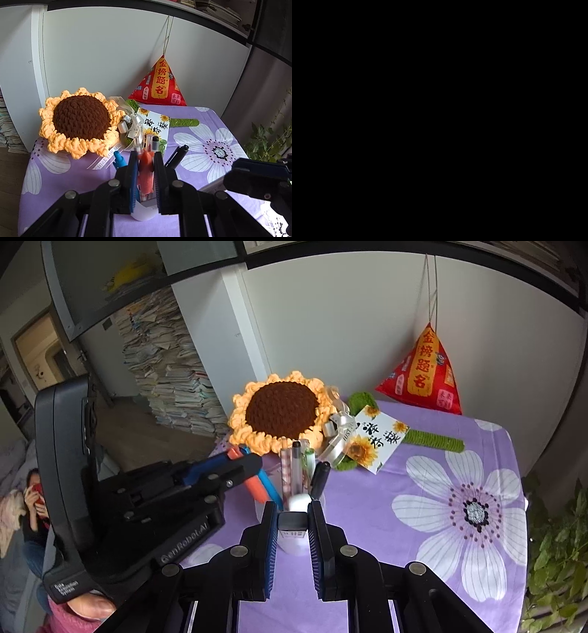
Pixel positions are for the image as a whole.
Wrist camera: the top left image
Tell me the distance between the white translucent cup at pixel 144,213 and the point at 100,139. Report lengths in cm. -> 17.2
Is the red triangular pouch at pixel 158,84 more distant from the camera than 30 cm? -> yes
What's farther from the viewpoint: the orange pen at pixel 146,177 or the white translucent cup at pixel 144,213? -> white translucent cup
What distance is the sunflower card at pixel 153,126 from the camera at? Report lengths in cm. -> 34.7
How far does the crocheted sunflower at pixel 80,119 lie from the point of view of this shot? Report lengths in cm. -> 25.9
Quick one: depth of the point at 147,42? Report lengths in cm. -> 51.9
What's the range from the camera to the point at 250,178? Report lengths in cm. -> 7.2
